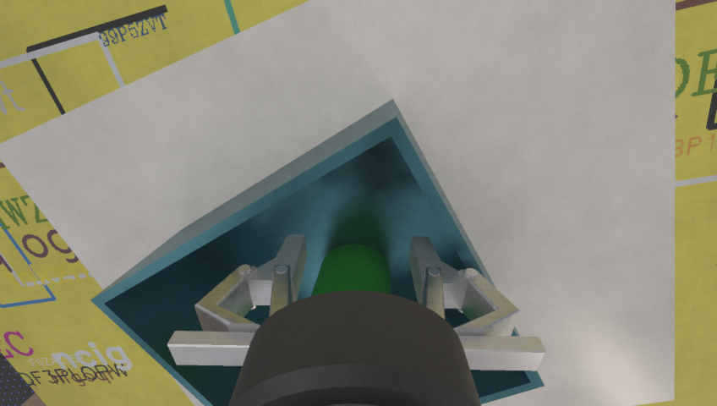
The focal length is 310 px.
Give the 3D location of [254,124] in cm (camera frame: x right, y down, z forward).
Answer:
(-6.4, -4.8, 19.3)

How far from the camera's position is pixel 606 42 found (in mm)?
161

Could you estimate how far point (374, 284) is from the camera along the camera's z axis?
18.3 cm

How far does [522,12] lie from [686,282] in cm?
21.0

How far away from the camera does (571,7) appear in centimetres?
15.7

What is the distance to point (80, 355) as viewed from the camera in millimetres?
294

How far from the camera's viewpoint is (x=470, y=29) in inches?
6.45

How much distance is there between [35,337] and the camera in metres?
0.29

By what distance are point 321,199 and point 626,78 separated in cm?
18.3

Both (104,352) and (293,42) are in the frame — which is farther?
(104,352)

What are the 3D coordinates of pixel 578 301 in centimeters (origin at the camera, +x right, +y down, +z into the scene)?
(15.7, 7.0, 22.3)

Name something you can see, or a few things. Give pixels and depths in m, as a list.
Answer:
- bin (329, 221): 0.212 m

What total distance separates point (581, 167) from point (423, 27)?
0.405ft

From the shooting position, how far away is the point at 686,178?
0.606 ft

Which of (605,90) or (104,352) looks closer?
(605,90)

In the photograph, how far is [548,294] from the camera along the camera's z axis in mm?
223

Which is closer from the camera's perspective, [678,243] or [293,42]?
[293,42]

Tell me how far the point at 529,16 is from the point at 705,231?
0.18 m
